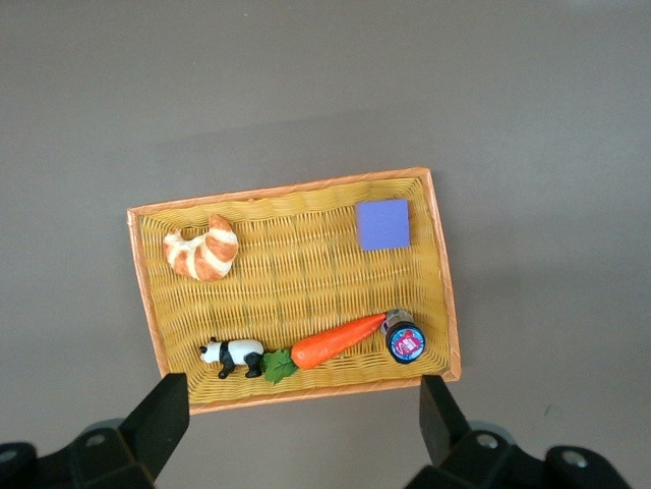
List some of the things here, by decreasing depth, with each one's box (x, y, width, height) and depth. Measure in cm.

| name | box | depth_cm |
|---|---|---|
| yellow wicker basket | [127, 167, 334, 247] | 56.6 |
| panda figurine | [199, 337, 64, 42] | 54.5 |
| orange toy carrot | [291, 313, 95, 56] | 54.2 |
| toy croissant | [164, 214, 74, 67] | 51.8 |
| blue block | [356, 200, 54, 51] | 49.9 |
| small jar | [380, 310, 45, 54] | 48.7 |

